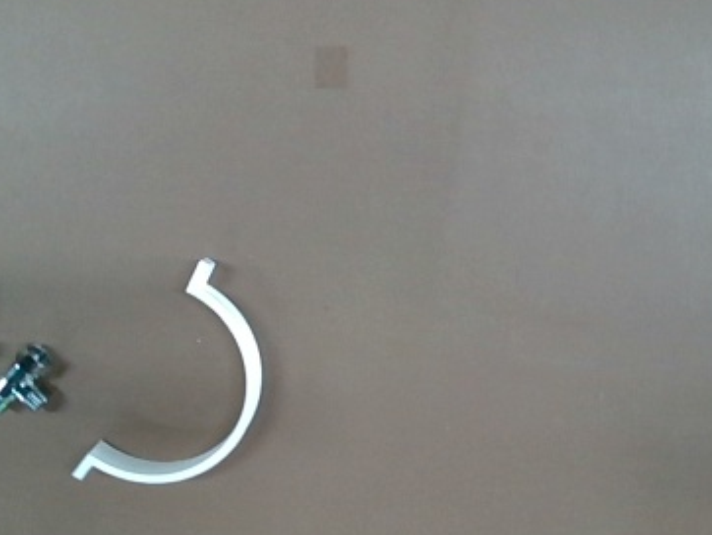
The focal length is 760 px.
The distance from the camera to the surface at (455, 166) is 55.0cm.
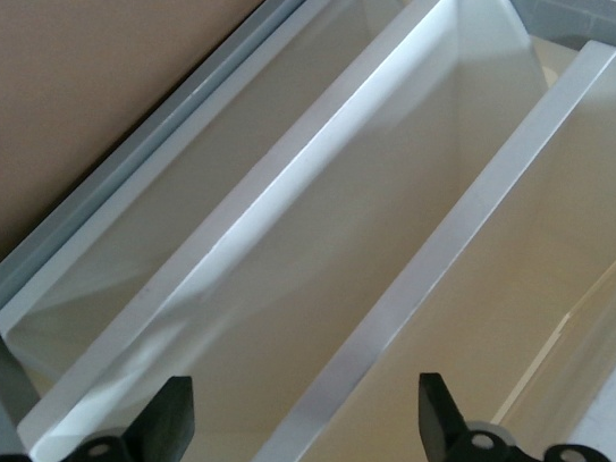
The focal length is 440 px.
The distance from the camera to the surface at (423, 292) is 15.1cm.
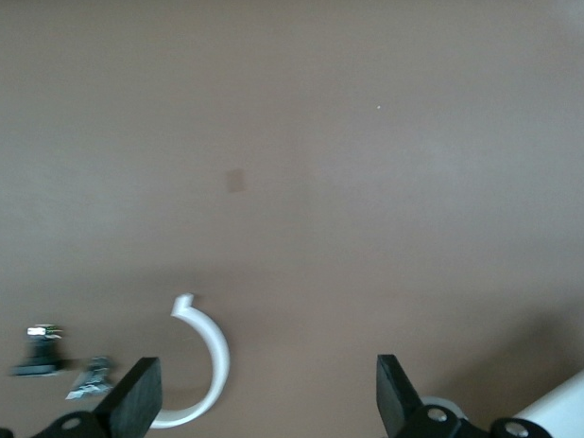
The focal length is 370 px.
The distance from the camera to the surface at (182, 172) is 48.8cm.
